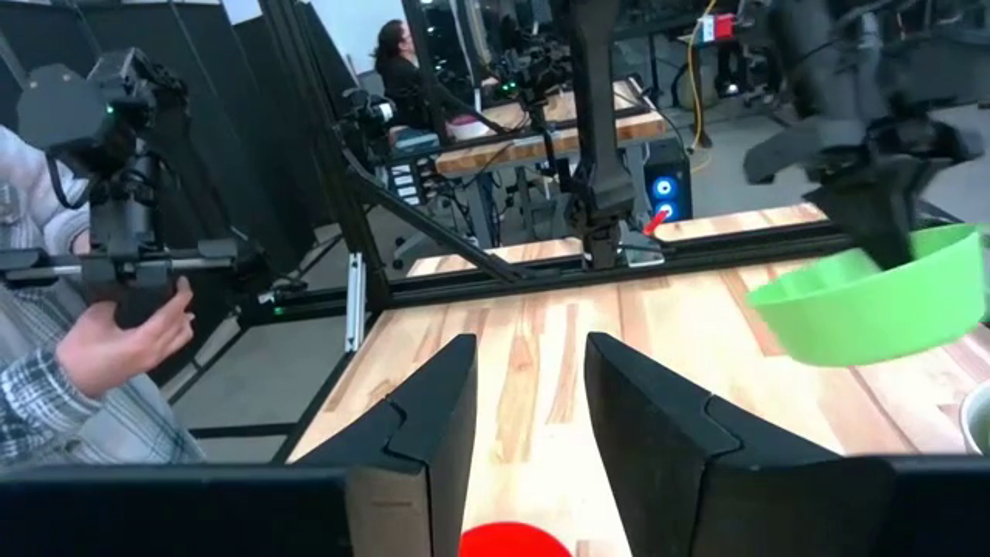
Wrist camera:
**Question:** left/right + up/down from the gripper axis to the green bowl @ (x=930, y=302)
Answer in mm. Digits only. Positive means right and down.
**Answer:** (222, 50)

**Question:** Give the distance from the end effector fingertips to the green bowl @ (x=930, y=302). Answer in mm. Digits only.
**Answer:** 272

